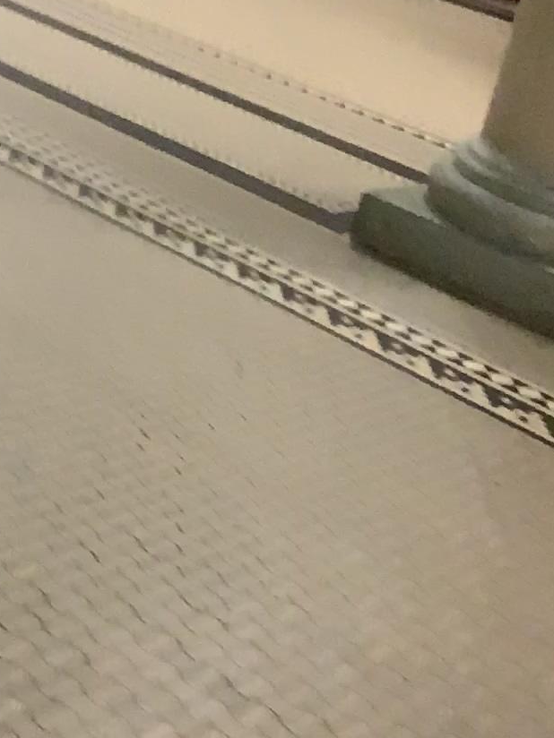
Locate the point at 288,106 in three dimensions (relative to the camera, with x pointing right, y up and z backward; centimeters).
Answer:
(4, 82, -447)

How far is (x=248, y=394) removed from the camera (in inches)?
95.4

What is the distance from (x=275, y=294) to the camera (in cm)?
292

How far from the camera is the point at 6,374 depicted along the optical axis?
228cm

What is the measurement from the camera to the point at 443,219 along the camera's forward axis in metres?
3.23

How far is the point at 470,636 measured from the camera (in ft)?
6.15

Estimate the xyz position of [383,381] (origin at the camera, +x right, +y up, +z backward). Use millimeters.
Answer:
(191, -22, -2614)

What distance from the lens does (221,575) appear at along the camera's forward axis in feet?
6.18

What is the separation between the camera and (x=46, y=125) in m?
3.77

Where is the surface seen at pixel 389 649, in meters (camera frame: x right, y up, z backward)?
(0.14, -0.35, -1.80)

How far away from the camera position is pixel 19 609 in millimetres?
1701

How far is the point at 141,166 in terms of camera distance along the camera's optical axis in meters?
3.59
